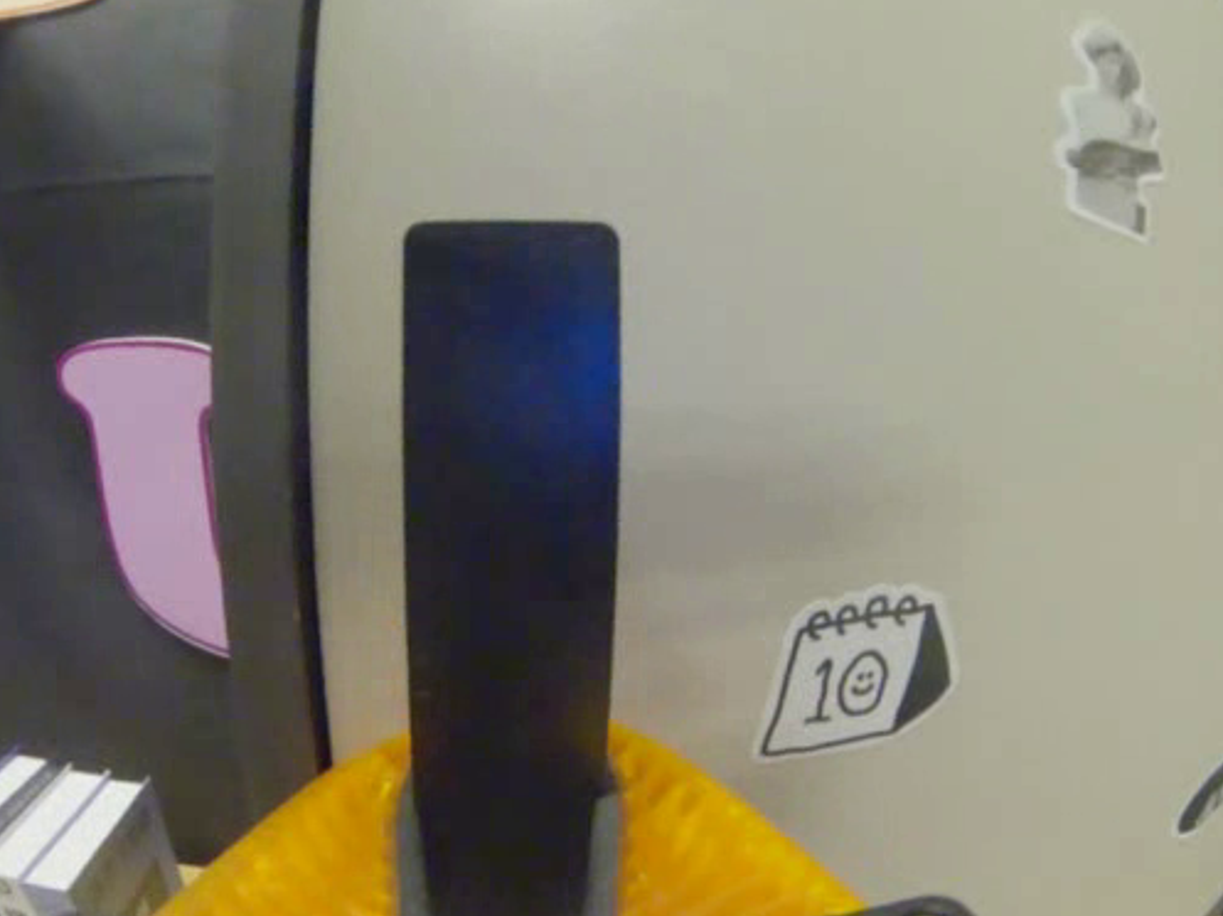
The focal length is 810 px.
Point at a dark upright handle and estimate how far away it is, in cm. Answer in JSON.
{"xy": [510, 557], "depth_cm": 10.7}
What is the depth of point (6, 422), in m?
0.493
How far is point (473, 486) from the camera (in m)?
0.106
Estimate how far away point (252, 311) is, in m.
0.134
